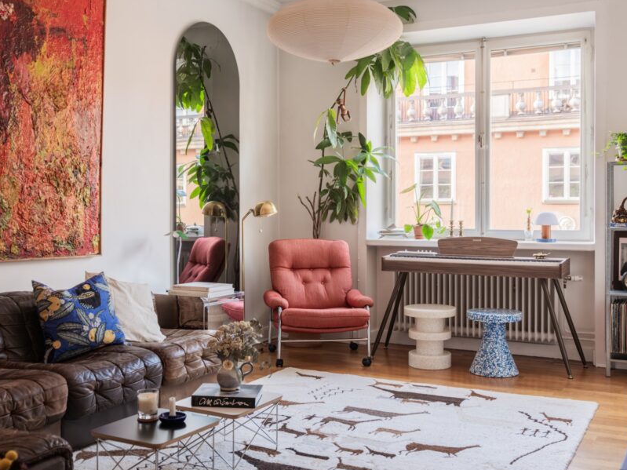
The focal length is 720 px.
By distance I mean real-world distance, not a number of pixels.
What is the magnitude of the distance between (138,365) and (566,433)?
88.4 inches

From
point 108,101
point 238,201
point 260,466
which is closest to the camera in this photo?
point 260,466

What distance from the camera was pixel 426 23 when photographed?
6017mm

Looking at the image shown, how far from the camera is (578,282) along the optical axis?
5.75 metres

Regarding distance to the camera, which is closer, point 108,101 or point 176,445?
point 176,445

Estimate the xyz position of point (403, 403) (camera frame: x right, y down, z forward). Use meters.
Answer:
(0.54, 1.01, 4.40)

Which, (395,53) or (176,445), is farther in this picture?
(395,53)

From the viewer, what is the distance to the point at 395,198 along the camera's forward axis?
669cm

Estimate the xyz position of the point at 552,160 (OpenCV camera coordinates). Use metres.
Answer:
(1.99, -0.62, 6.02)

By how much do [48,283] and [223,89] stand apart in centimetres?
222

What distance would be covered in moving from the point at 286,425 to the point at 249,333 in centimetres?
79

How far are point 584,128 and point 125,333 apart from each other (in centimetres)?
400

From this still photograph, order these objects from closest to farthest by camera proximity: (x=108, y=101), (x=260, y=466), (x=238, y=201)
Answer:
(x=260, y=466), (x=108, y=101), (x=238, y=201)

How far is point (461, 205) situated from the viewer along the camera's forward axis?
6.39m

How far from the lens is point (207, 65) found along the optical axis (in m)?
5.58

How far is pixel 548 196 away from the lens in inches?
238

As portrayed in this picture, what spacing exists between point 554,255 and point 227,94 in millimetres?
2921

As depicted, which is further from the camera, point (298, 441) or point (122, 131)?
point (122, 131)

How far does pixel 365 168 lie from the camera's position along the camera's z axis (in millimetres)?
6164

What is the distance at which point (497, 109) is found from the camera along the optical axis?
621 centimetres

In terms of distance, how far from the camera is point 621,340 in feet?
17.0

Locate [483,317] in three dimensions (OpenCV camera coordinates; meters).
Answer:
(1.23, 0.60, 5.27)

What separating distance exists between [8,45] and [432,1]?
3513mm
